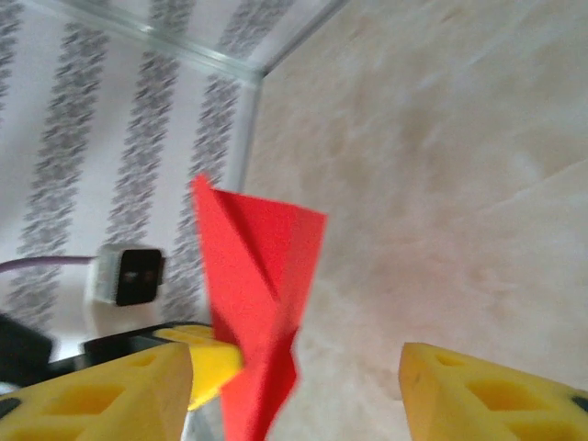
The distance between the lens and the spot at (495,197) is 24.0 cm.
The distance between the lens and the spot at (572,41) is 21.3 cm.
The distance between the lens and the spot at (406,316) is 29.2 cm.
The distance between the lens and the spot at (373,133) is 37.7 cm.
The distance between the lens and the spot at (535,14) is 23.7 cm.
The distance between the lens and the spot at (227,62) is 77.1 cm.
